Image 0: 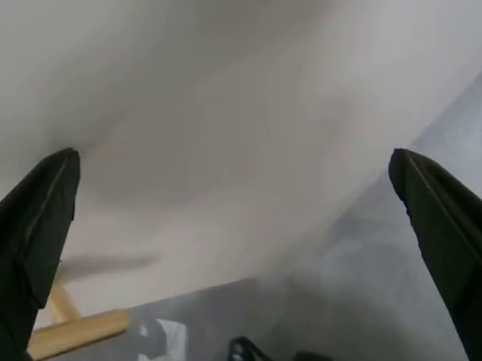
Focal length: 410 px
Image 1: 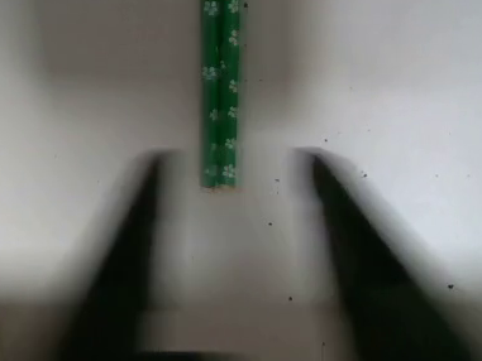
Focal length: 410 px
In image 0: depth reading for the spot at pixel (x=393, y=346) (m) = 0.654
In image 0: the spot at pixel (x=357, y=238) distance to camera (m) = 0.680
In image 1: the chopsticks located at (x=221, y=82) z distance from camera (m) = 0.160
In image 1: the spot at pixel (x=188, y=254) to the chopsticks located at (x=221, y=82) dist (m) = 0.080
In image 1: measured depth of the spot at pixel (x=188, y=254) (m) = 0.190
